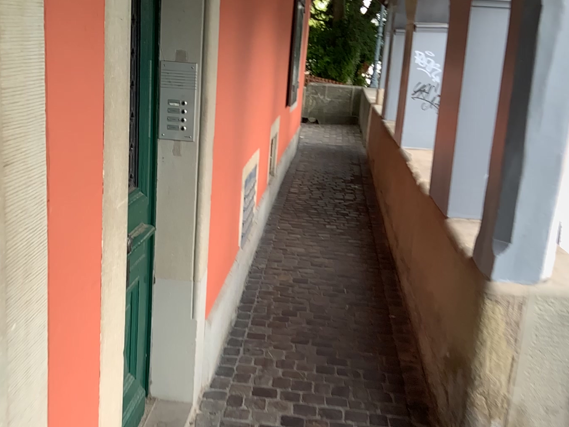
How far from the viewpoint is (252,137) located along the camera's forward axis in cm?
396

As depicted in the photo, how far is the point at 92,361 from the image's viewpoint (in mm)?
1294

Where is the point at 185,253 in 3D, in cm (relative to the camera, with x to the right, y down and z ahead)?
(-38, 16, 257)

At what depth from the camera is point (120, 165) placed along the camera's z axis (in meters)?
1.40

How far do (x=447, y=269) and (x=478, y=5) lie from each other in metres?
1.14

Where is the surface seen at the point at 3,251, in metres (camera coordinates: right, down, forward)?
(-0.37, 0.05, 0.85)

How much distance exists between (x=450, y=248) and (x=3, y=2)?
7.34 feet

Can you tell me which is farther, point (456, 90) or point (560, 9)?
point (456, 90)

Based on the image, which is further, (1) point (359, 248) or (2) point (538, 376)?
(1) point (359, 248)

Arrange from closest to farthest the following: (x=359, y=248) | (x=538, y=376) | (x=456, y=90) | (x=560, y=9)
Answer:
(x=560, y=9) < (x=538, y=376) < (x=456, y=90) < (x=359, y=248)

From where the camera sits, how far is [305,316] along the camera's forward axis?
12.1 ft

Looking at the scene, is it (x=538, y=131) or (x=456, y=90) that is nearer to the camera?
(x=538, y=131)

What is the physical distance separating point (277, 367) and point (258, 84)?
1710 mm

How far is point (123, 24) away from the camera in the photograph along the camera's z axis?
1348 millimetres

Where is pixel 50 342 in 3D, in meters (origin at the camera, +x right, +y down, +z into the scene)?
(-0.38, 0.21, 1.08)

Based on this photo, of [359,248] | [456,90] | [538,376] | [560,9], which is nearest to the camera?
[560,9]

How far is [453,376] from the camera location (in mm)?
2523

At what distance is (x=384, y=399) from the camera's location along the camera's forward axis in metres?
2.91

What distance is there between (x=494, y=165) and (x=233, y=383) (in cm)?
144

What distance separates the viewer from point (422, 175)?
13.5ft

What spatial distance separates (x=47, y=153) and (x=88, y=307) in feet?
1.17

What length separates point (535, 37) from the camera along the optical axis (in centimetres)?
211

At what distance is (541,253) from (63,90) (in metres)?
1.80
